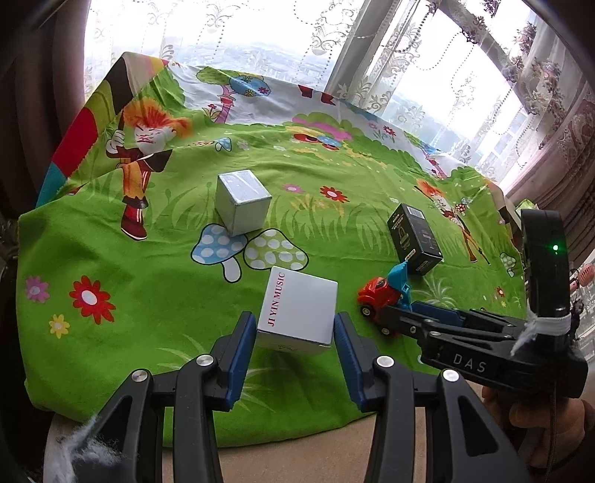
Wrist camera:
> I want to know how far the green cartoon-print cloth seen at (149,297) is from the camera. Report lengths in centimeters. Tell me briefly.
Somewhere near 13.8 cm.
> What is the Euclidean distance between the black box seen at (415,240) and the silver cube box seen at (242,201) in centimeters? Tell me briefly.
Just about 18.9 cm.
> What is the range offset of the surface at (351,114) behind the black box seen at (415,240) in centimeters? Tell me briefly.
About 27.6 cm further away.
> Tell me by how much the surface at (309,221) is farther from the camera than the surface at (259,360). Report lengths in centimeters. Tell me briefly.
Around 10.1 cm, I think.
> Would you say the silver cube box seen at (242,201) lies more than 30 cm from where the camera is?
no
